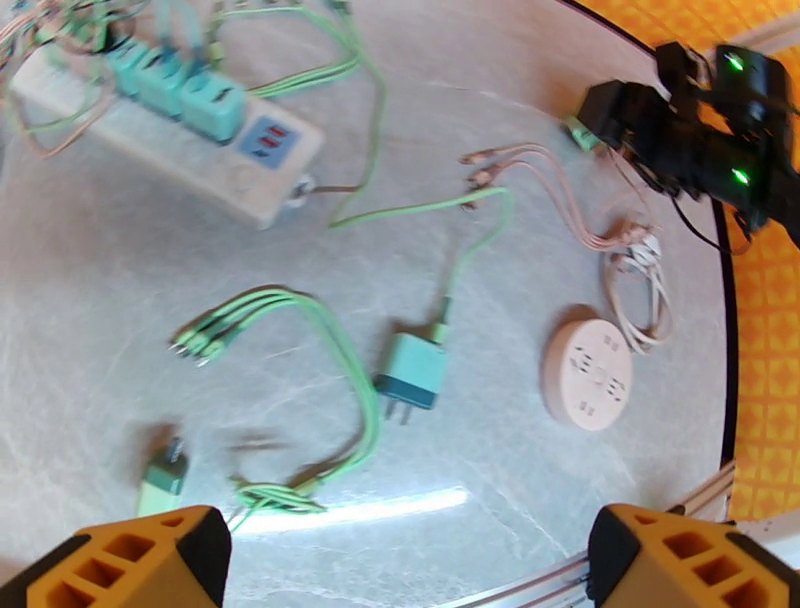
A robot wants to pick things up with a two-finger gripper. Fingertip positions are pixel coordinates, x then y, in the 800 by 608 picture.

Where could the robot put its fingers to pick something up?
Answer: [[138, 458], [200, 485]]

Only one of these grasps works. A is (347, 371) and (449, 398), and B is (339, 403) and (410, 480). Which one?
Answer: A

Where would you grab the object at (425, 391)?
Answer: [[355, 351], [447, 398]]

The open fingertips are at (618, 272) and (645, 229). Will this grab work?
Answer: Yes

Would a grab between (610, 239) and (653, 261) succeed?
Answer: No

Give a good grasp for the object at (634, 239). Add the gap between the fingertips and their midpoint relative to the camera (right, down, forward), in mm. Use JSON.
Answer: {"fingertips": [[616, 221], [624, 272]], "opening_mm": 56, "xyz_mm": [235, -80, 404]}

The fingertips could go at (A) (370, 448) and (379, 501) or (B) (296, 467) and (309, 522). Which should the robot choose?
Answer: B

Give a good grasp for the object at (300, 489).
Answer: [[277, 457], [324, 527]]

